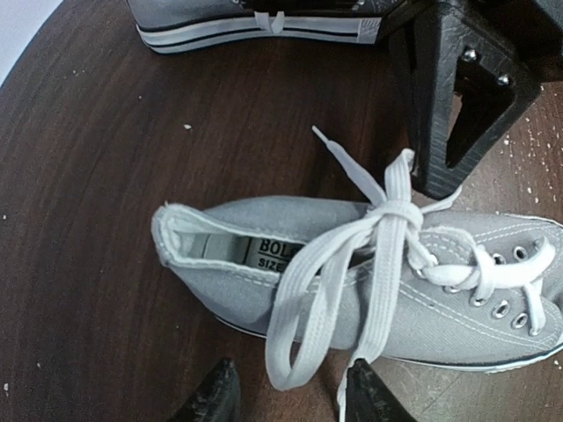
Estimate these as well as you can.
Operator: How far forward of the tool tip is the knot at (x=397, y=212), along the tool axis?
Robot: Around 0.028 meters.
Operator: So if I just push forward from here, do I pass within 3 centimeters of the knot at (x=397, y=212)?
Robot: Nope.
